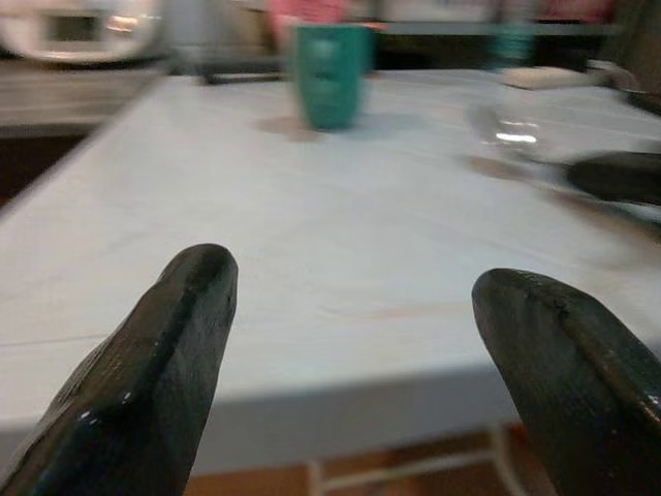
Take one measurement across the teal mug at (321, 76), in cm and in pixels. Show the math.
True size ≈ 6.5 cm
Endpoints: (293, 75), (362, 78)
Size in pixels = sqrt((362 - 293)^2 + (78 - 75)^2) = 69 px
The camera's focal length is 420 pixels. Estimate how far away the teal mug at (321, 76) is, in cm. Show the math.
Depth = focal length * true size / size in pixels = 420 * 6.5 / 69 = 39.6 cm
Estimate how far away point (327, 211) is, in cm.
26.6
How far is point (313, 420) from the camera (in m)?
0.152
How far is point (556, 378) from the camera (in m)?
0.072
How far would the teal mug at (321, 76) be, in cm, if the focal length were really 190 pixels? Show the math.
Depth = focal length * true size / size in pixels = 190 * 6.5 / 69 = 17.9 cm
